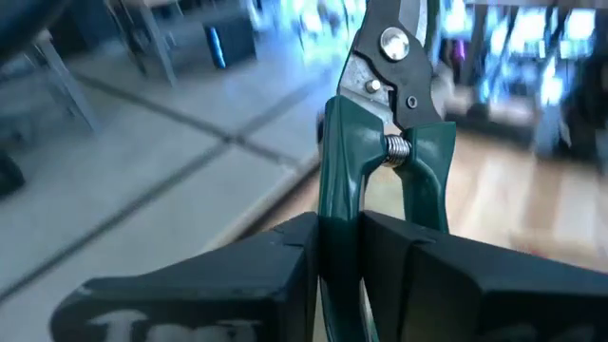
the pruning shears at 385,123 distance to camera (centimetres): 10.7
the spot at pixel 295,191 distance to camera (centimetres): 53.9
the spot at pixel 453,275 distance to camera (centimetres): 4.7
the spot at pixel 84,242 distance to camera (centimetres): 167.9
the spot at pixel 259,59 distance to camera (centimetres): 362.0
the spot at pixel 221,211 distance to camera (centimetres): 173.3
